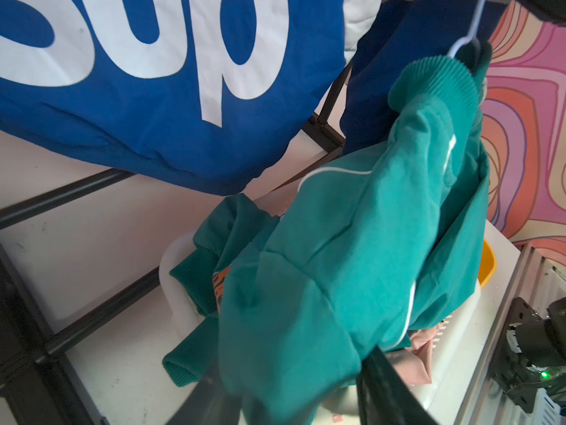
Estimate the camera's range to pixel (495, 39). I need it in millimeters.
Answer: About 489mm.
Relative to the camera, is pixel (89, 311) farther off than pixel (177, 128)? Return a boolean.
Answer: True
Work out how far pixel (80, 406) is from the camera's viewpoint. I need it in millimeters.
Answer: About 228mm.
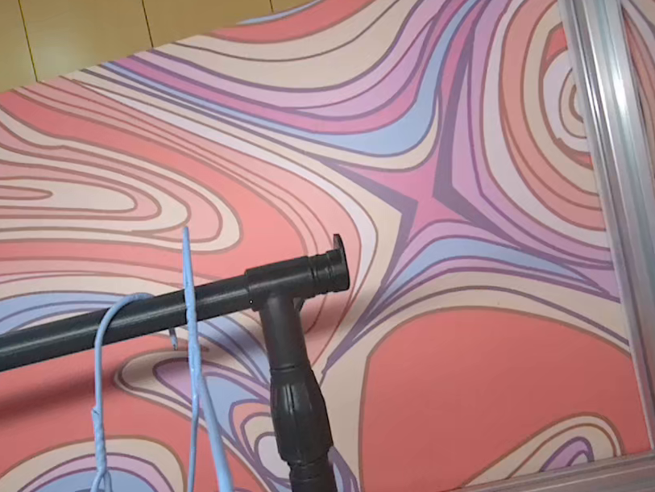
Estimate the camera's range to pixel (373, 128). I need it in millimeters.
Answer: About 558mm.
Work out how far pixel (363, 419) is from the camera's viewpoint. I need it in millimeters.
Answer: About 563mm.
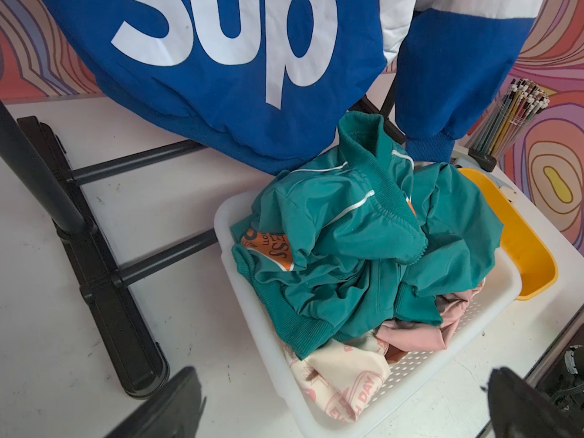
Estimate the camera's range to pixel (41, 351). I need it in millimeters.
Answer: About 347mm.
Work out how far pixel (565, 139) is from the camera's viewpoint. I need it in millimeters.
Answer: About 561mm.
